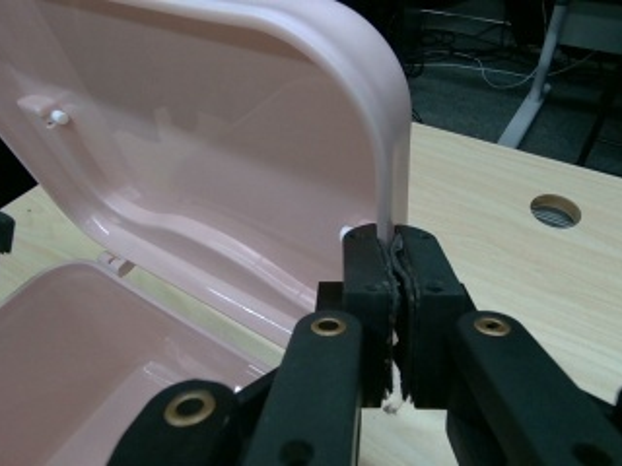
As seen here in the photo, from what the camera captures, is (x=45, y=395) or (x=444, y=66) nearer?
(x=45, y=395)

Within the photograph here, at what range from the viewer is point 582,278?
1.158 ft

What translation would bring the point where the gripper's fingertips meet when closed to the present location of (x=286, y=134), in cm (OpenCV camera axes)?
(-2.7, -4.1, 4.1)

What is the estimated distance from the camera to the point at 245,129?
0.167 meters

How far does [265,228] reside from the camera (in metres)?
0.206

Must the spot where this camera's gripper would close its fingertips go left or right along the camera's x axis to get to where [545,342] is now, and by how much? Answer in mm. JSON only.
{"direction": "right", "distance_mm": 166}

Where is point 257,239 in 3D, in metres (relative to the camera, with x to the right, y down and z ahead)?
(-0.026, 0.003, 0.216)

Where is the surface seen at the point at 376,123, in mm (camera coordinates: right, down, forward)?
(14, -23, 86)

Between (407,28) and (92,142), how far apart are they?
202.3 centimetres

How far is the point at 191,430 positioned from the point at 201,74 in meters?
0.139

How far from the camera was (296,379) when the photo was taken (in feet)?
0.193

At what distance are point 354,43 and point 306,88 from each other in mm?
38

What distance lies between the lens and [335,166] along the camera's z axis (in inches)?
5.62

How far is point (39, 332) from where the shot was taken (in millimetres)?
270

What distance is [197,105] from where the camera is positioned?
0.176 meters

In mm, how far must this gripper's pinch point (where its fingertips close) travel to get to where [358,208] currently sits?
42

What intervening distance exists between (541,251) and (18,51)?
40.2 centimetres

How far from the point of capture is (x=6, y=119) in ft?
0.711

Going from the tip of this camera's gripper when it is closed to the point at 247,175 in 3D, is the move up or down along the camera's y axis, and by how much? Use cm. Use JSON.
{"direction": "up", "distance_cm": 3.1}

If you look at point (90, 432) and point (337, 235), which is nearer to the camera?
point (337, 235)

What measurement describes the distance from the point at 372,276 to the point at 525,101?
1.771m

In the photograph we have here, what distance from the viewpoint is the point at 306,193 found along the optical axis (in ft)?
0.556

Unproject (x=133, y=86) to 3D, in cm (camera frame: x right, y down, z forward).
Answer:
(-7.7, -6.4, 19.2)

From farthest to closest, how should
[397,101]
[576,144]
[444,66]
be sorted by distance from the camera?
[444,66] → [576,144] → [397,101]

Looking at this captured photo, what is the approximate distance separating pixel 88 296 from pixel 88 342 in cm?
4.1

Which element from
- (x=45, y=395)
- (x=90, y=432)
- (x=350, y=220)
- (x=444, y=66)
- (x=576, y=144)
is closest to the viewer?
(x=350, y=220)

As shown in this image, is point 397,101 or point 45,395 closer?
point 397,101
